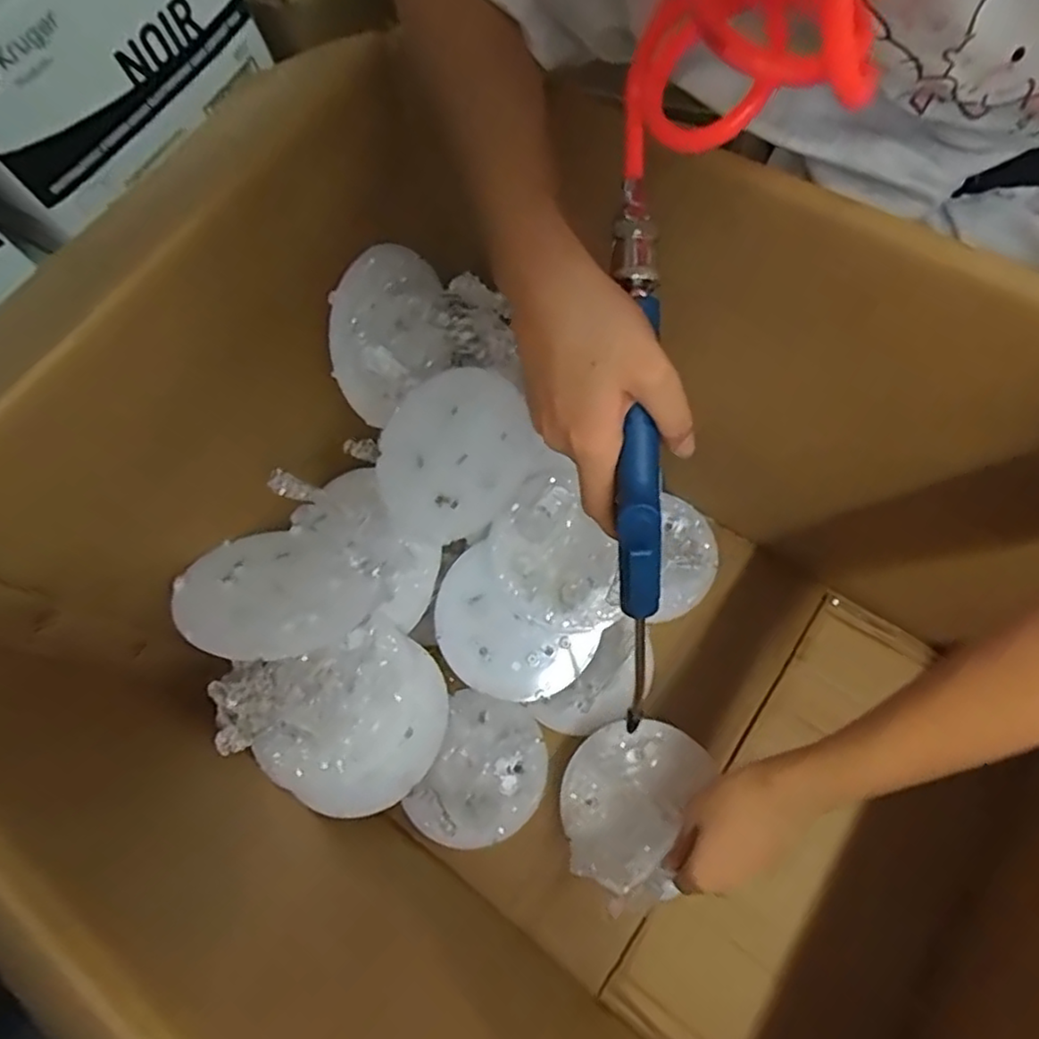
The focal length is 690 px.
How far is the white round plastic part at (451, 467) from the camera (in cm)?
50.4
